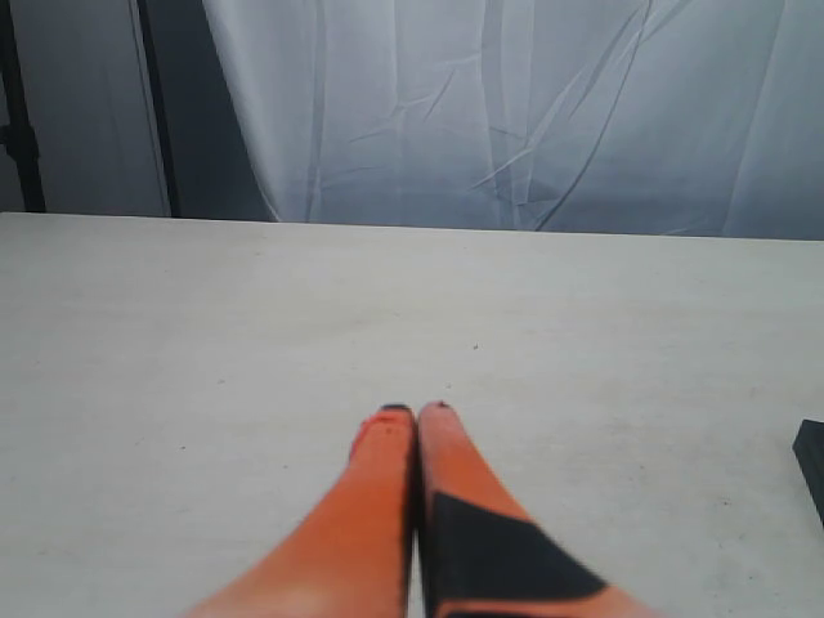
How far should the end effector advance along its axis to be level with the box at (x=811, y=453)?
220 millimeters
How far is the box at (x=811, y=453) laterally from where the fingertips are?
237 millimeters right
